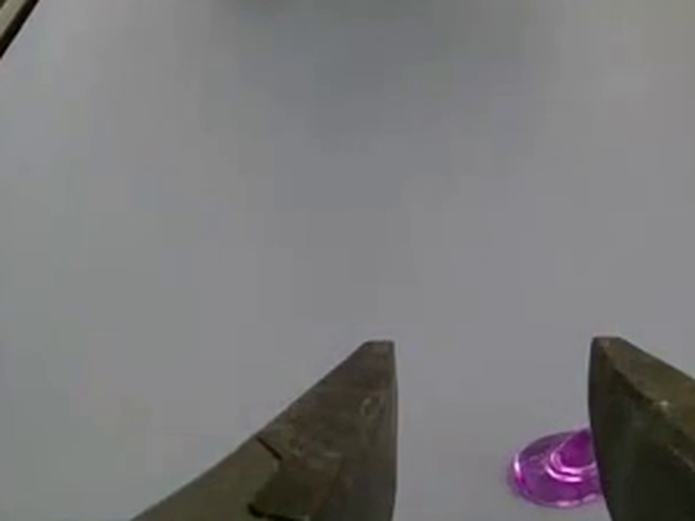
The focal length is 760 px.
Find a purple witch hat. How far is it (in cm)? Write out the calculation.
Pixel: (559, 468)
Edge pixels: (545, 435), (560, 508)
Size in pixels = √((560 - 545)² + (508 - 435)²) = 75 px
Physical size ≈ 1.4 cm
Depth = focal length × physical size / size in pixels = 760 × 1.4 / 75 = 14.2 cm
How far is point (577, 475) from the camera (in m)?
0.15
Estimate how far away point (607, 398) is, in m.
0.10
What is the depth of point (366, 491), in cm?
7.9
